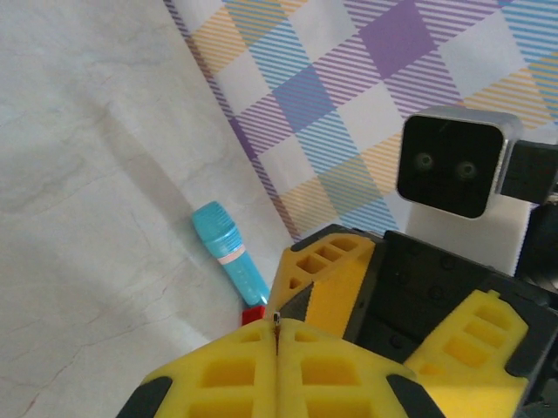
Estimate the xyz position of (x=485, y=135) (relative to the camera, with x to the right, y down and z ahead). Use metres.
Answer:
(0.084, -0.030, 0.134)

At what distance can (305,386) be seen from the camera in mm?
60

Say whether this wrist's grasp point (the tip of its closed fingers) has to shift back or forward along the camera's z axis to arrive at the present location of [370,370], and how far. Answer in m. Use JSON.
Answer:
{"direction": "back", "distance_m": 0.028}

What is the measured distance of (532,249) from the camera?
0.187 m

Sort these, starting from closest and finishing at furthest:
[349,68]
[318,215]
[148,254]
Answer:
[148,254]
[349,68]
[318,215]

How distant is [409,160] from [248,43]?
0.550m

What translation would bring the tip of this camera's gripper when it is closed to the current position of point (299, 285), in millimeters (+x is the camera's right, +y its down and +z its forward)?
(9, -7, 35)

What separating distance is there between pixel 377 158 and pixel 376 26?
21.0 cm

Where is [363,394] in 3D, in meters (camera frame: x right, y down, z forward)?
(0.015, 0.032, 0.058)

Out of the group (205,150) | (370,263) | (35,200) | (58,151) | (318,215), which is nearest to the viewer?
(370,263)

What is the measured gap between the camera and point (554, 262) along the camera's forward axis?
181mm

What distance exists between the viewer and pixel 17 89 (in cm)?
30.4

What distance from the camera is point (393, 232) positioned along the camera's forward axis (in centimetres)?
16.7

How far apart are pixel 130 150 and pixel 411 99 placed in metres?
0.433

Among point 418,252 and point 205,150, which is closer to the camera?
point 418,252

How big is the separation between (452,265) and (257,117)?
550mm

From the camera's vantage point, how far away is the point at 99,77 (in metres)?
0.394

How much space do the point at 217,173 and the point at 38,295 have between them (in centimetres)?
29.9

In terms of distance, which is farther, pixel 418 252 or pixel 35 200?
pixel 35 200

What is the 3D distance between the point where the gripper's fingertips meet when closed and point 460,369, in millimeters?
52

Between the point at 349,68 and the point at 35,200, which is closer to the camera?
the point at 35,200

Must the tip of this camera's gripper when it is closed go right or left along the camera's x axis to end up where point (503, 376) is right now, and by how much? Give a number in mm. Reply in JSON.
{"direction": "right", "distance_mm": 62}

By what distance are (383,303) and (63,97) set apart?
354mm

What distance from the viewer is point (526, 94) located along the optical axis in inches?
19.53

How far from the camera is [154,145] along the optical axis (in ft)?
1.388

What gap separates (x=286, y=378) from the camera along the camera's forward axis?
0.205ft

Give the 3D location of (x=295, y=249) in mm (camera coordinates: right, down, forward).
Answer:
(9, 17, 147)
